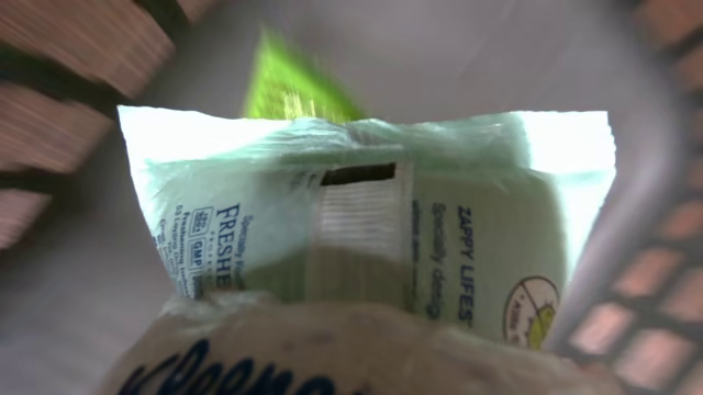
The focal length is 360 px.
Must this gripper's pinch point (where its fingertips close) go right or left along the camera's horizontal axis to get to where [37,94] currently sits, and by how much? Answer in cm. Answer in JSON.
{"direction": "left", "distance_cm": 8.3}

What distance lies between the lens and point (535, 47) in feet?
0.57

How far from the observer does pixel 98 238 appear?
0.14 meters

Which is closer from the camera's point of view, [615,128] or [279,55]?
[279,55]

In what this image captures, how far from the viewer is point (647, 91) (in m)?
0.18

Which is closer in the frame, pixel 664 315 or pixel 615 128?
pixel 664 315

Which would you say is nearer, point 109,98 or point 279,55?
point 109,98

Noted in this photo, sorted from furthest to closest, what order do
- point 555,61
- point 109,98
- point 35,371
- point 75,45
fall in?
1. point 555,61
2. point 35,371
3. point 109,98
4. point 75,45

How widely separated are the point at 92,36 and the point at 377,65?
0.11 meters

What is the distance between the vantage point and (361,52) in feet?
0.53

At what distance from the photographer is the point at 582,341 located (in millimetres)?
182

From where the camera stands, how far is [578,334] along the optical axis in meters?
0.19

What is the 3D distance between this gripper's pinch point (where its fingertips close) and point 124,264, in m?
0.11

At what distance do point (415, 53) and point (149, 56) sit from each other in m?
0.11

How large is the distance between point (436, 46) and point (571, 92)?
0.08m

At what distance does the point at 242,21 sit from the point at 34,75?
72mm

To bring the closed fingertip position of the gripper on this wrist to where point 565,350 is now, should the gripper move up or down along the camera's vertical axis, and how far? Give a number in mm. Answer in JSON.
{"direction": "down", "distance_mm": 47}

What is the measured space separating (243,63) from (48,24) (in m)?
0.07

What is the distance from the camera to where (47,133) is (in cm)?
10.6

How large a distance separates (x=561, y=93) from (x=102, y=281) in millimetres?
231

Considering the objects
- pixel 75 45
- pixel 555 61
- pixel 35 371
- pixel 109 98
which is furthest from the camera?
pixel 555 61

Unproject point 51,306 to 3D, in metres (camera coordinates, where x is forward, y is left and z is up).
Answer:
(0.143, 0.122, -0.044)

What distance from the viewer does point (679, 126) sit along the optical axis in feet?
0.61

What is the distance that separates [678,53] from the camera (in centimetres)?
16.6

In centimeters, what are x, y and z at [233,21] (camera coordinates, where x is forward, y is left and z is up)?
(13.6, 4.6, 6.8)

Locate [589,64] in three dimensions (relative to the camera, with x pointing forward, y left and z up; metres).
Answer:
(0.181, -0.122, 0.069)

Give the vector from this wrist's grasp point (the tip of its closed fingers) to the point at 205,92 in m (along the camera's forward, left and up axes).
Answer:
(0.045, 0.057, 0.075)
